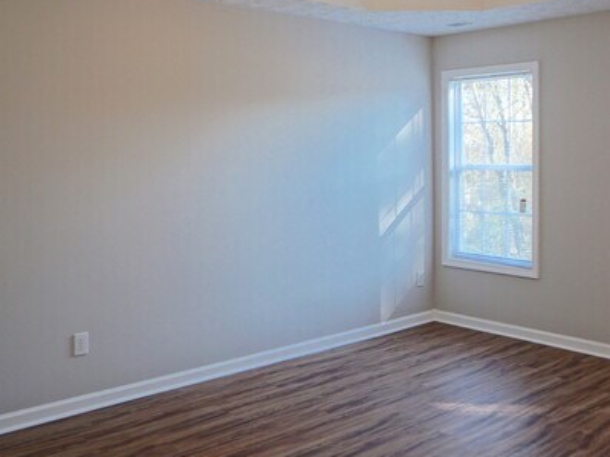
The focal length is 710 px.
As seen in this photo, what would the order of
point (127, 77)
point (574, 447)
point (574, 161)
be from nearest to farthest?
point (574, 447), point (127, 77), point (574, 161)

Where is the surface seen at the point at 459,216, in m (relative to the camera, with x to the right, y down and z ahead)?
(1.30, -0.11, 5.89)

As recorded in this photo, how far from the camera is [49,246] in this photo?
13.1 ft

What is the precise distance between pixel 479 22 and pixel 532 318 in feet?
7.45

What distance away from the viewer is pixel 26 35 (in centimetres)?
380

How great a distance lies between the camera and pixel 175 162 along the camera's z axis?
14.5ft

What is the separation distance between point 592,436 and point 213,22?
323 centimetres

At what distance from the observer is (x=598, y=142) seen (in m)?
4.85

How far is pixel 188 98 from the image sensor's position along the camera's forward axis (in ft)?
14.5

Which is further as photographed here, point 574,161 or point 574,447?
point 574,161

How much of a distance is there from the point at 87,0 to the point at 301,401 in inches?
102

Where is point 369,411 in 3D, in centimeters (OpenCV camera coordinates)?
(37, 101, 406)

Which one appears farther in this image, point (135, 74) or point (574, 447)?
point (135, 74)

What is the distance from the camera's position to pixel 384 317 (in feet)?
18.6

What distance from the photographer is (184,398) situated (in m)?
4.35

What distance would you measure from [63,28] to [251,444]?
2.42m

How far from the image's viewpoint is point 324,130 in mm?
5137

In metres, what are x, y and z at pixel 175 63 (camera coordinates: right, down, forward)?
(-0.79, -1.02, 4.35)

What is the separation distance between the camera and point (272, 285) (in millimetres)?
4952

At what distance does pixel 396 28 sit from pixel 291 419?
304cm

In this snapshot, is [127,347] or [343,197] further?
[343,197]

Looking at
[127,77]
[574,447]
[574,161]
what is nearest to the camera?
[574,447]

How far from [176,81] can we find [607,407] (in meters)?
3.15
